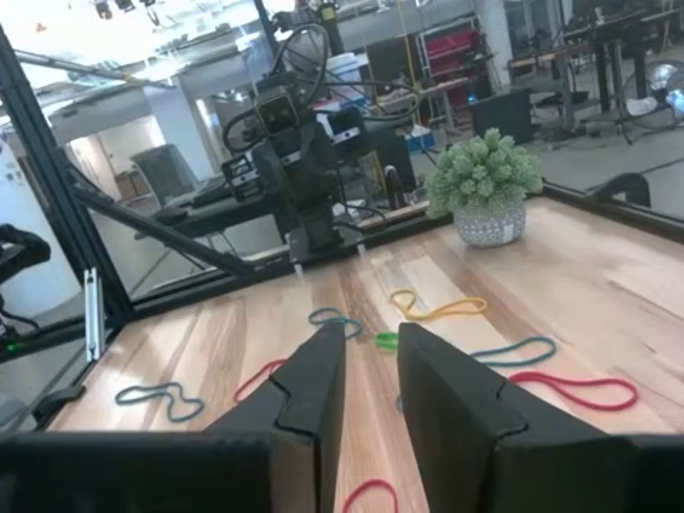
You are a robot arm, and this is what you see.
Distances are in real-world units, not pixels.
Going straight from point column 356, row 352 to point column 26, row 127 covers 57 cm.
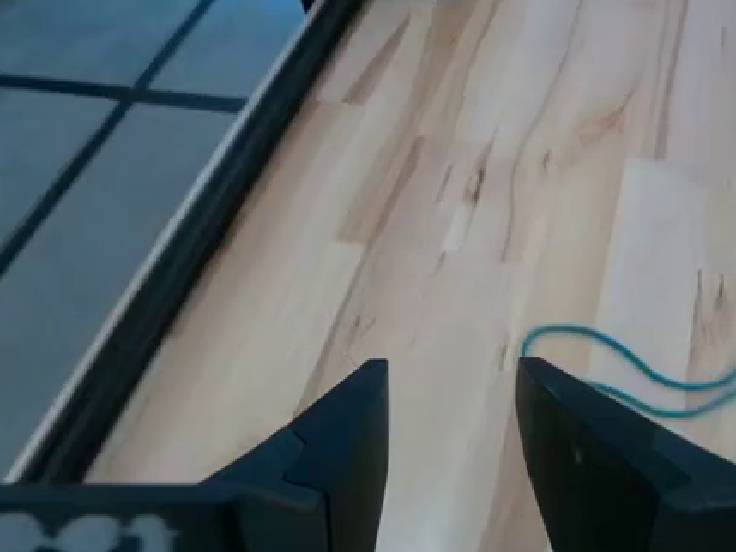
Going straight from point column 340, row 285 to point column 71, row 318 covers 139 cm.
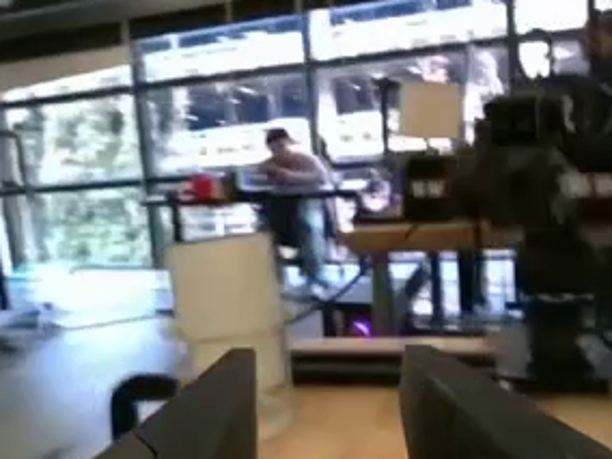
Going straight from point column 70, row 227 to point column 171, row 65 covers 140 cm.
